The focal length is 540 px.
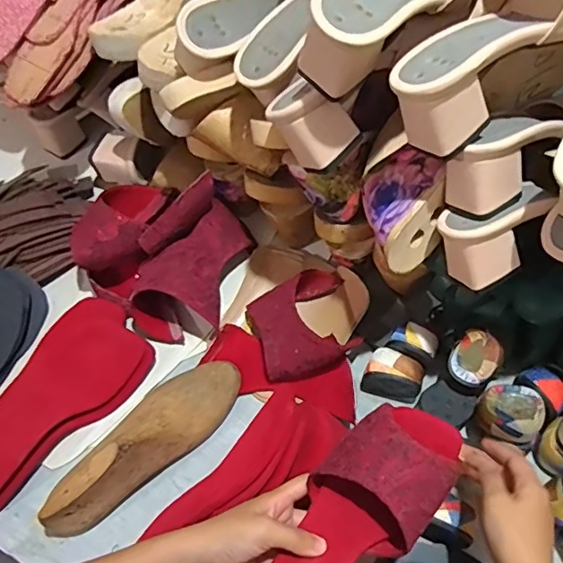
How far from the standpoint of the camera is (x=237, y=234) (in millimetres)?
661

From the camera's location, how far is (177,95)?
54.1 cm

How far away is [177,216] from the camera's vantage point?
611 millimetres

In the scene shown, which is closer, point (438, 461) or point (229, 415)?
point (438, 461)

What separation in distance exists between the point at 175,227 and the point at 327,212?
0.173 metres

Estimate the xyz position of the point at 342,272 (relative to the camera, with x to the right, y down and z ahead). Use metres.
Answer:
(0.072, -0.010, 0.639)

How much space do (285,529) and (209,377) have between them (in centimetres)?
22.7

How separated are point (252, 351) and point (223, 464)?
0.441 ft

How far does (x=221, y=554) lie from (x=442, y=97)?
36.9cm

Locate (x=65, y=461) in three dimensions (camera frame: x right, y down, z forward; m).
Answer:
(-0.235, 0.197, 0.591)

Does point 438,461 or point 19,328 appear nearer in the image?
point 438,461

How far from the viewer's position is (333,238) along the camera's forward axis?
58.3cm

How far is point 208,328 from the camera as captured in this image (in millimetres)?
649

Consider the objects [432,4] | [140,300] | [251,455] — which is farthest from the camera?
[140,300]

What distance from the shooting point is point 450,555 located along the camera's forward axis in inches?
19.92

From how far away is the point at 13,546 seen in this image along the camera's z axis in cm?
55.0

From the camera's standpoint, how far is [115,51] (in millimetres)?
614

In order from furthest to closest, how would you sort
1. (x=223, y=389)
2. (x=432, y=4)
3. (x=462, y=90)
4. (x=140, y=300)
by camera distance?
(x=140, y=300) → (x=223, y=389) → (x=432, y=4) → (x=462, y=90)

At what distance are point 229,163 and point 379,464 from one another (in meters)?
0.393

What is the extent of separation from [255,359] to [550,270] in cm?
32.6

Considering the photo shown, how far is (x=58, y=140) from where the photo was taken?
30.95 inches

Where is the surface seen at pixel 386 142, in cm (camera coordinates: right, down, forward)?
(10.5, -13.7, 55.0)

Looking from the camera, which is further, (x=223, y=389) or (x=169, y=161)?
(x=169, y=161)
